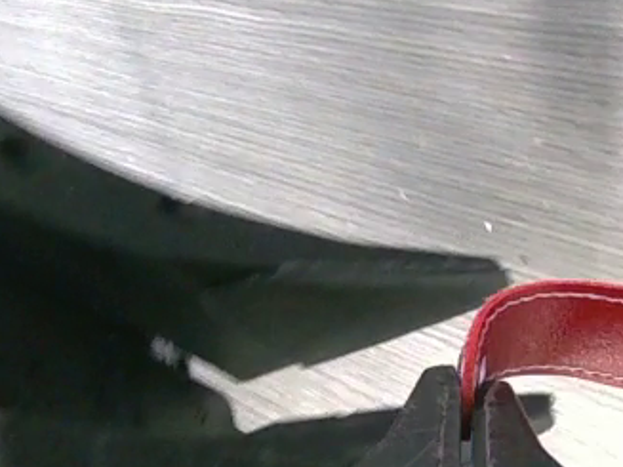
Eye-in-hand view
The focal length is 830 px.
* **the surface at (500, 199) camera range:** 23.7 cm
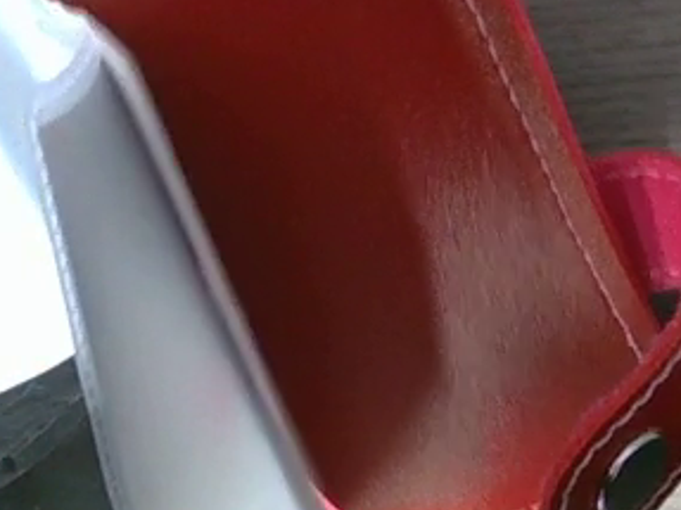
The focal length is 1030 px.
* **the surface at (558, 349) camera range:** 11.6 cm
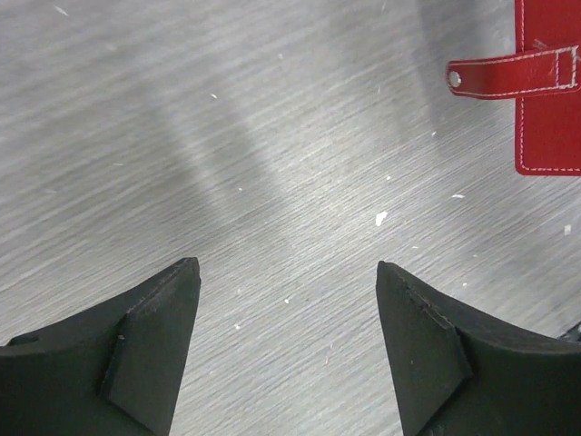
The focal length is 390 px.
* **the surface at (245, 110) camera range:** 22.1 cm
